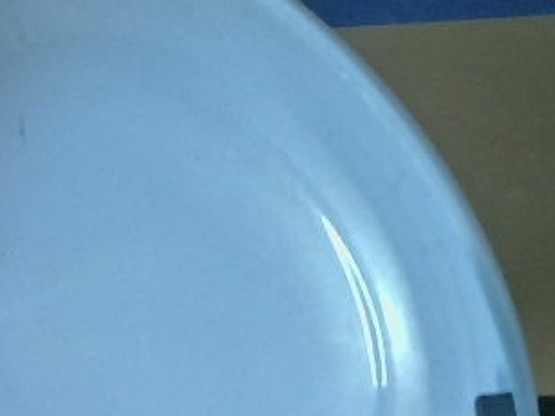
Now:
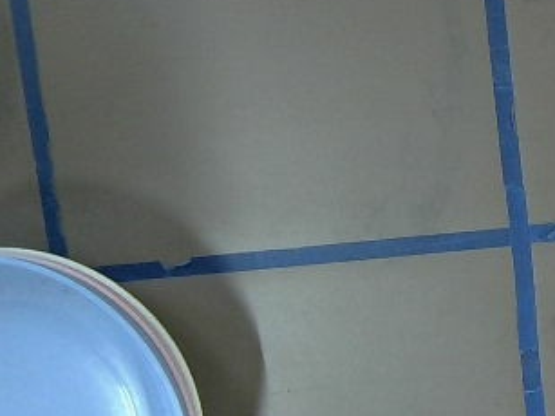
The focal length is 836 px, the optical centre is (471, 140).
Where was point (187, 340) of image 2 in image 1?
out of view
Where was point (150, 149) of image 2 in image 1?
out of view
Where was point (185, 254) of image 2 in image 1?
out of view
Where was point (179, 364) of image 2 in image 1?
out of view
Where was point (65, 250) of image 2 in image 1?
out of view
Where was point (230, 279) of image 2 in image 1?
out of view
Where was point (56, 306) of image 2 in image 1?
out of view
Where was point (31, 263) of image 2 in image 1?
out of view
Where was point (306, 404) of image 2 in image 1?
out of view
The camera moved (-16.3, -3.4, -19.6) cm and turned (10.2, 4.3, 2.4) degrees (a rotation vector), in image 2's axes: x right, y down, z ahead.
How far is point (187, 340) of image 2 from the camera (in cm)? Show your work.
Match in image 1: out of view, so can't triangulate
Estimated depth ~ 45.1 cm
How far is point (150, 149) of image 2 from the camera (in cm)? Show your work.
Match in image 1: out of view, so can't triangulate
Estimated depth ~ 44.0 cm
